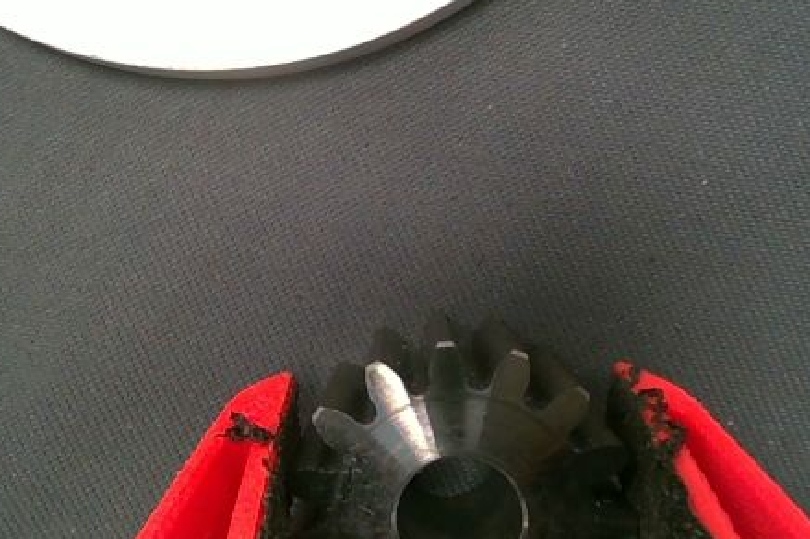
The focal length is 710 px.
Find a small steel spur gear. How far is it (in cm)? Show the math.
Position in the image: (452, 458)
Opposite edges: (294, 490), (595, 490)
Span in the image = 595 - 294 = 301 px
Physical span ≈ 3.5 cm
Depth = focal length · physical span / span in the image = 710 · 3.5 / 301 = 8.3 cm
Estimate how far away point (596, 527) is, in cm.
8.1
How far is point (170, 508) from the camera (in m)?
0.069
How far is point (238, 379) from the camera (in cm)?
10.9
